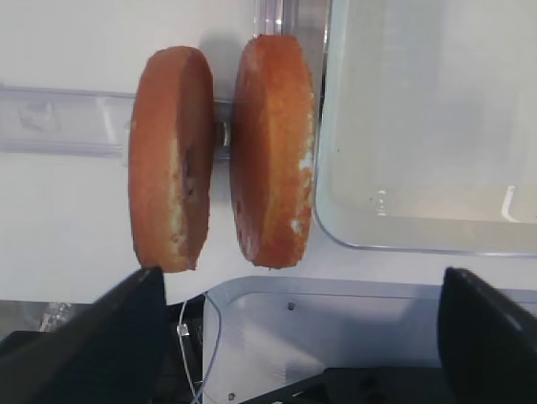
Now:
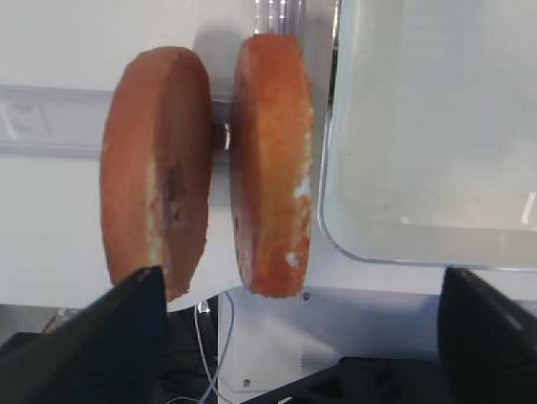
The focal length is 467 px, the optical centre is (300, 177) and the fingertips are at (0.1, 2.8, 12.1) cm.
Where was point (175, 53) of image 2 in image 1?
[189, 51]
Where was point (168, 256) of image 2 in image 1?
[186, 223]
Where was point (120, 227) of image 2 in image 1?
[147, 194]
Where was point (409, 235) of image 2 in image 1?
[394, 226]
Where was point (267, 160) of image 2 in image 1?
[275, 136]
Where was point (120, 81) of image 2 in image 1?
[144, 71]
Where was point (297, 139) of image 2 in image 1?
[301, 118]
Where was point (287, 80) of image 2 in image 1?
[290, 70]
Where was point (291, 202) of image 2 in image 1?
[296, 173]
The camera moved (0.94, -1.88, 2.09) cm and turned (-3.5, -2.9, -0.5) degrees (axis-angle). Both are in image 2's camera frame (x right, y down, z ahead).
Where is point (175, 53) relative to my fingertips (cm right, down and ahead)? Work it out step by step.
Match in image 1: (189, 51)
Lens distortion: small
With the camera's turn undone = (189, 51) rotated by (3.5, 2.9, 0.5) degrees = (213, 20)
Parallax in x = 213 - 175 = 38 px
Pixels from centre = 213 - 300 = -87 px
Depth = (focal length * move right - pixels from centre * move ahead) / parallax = (467 * 0.94 - (-87) * 2.09) / 38 = (438.98 - (-181.83)) / 38 = 620.81 / 38 = 16.3 cm
Right of the camera = (x - centre x) * depth / focal length = (175 - 300) * 16.3 / 467 = -4.4 cm
Down from the camera = (y - centre y) * depth / focal length = (53 - 177) * 16.3 / 467 = -4.3 cm
From the fingertips = (right, down, depth) - fingertips = (-4.4, -4.3, 16.3) - (0.1, 2.8, 12.1) = (-4.5, -7.1, 4.2) cm
Would closing now pinch that exact spot? no
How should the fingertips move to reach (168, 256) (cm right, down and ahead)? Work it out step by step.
Match in image 1: (186, 223)
Lens distortion: small
With the camera's turn undone = (186, 223) rotated by (3.5, 2.9, 0.5) degrees = (211, 193)
Parallax in y = 193 - 256 = -63 px
Pixels from centre = 193 - 177 = 16 px
Depth = (focal length * move down - pixels from centre * move ahead) / parallax = (467 * (-1.88) - 16 * 2.09) / (-63) = (-877.96 - 33.44) / (-63) = -911.4 / (-63) = 14.5 cm
Right of the camera = (x - centre x) * depth / focal length = (168 - 300) * 14.5 / 467 = -4.1 cm
Down from the camera = (y - centre y) * depth / focal length = (256 - 177) * 14.5 / 467 = 2.5 cm
From the fingertips = (right, down, depth) - fingertips = (-4.1, 2.5, 14.5) - (0.1, 2.8, 12.1) = (-4.2, -0.3, 2.4) cm
Would closing now pinch that exact spot? no
